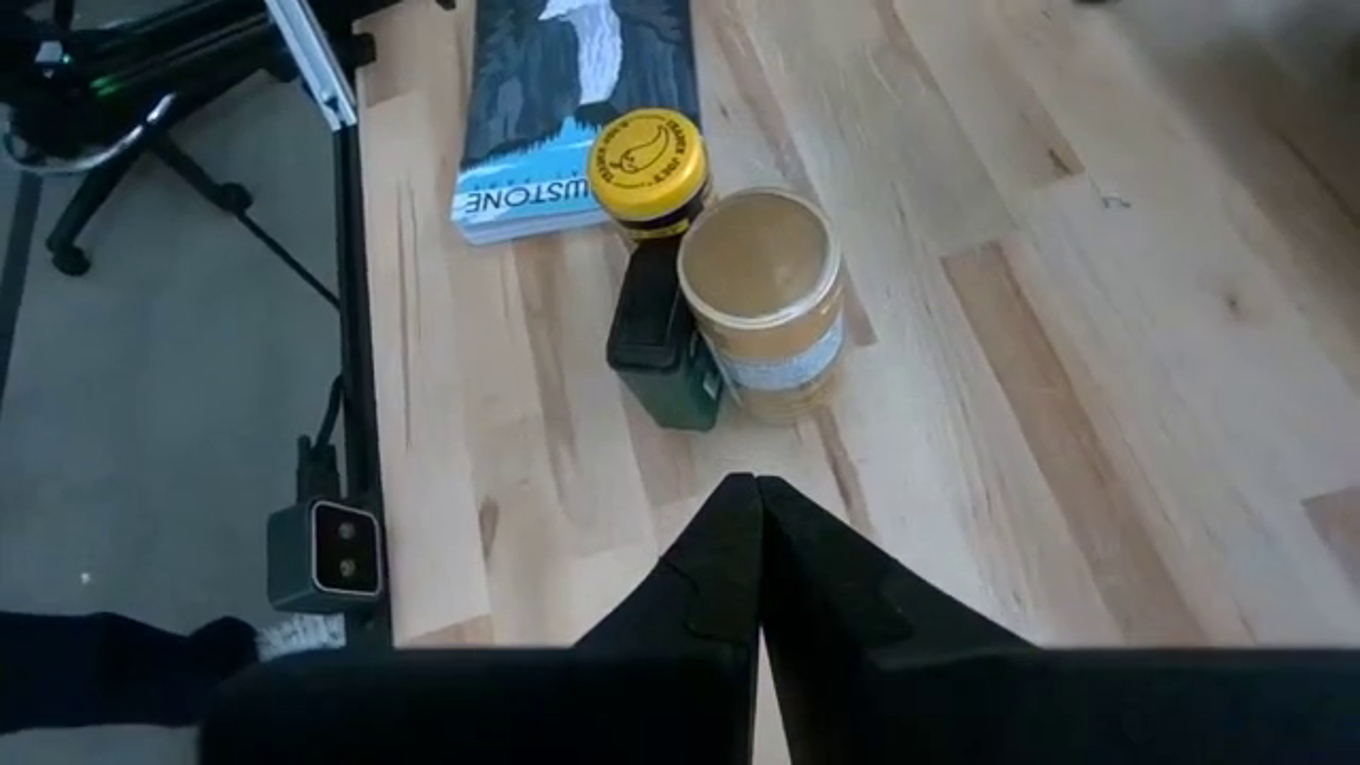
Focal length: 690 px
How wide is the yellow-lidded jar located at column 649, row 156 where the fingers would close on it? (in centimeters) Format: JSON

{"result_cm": 4.7}

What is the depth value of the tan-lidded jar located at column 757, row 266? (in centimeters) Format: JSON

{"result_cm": 24.7}

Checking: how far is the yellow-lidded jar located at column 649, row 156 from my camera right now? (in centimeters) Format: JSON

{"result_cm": 27.7}

